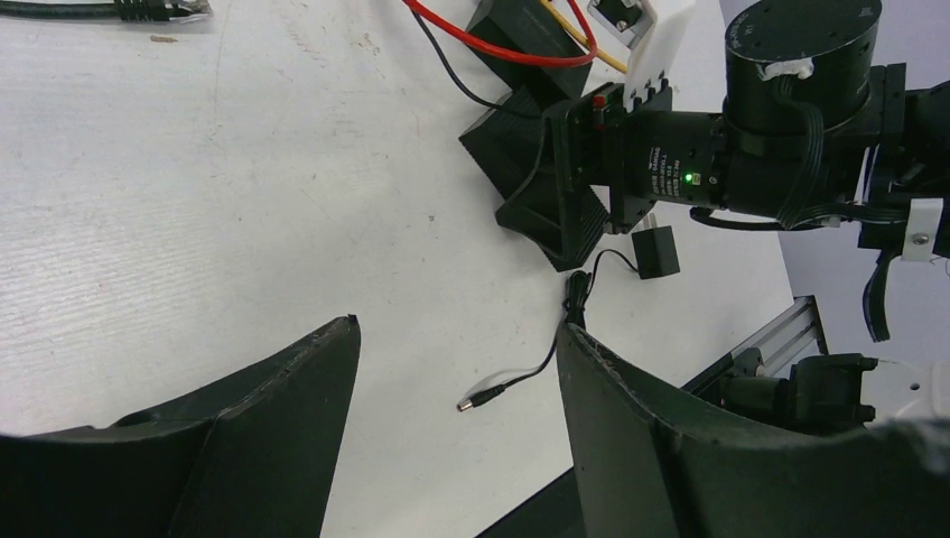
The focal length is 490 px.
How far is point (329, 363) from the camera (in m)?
0.122
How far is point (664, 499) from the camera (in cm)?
6.4
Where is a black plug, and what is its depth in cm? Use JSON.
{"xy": [654, 243], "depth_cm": 46.6}
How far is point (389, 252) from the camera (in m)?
0.323
